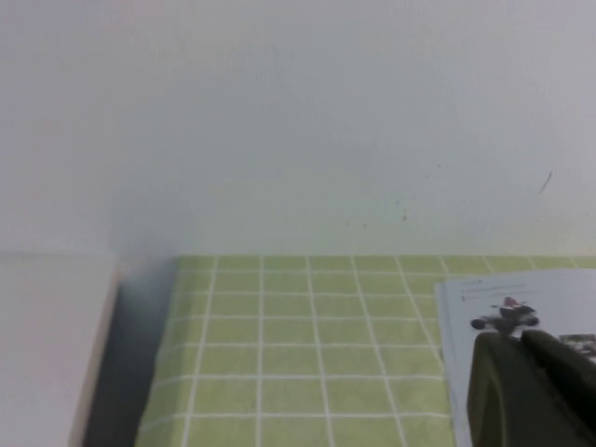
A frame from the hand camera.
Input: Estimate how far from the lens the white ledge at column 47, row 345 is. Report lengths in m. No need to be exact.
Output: 0.49 m
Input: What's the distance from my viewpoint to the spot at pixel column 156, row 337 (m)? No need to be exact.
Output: 0.67 m
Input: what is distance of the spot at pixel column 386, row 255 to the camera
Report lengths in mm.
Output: 635 mm
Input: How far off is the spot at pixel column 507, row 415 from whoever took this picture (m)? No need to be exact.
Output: 0.08 m
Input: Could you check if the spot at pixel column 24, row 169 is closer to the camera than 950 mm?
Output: yes
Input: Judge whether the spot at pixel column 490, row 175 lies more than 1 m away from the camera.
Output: no
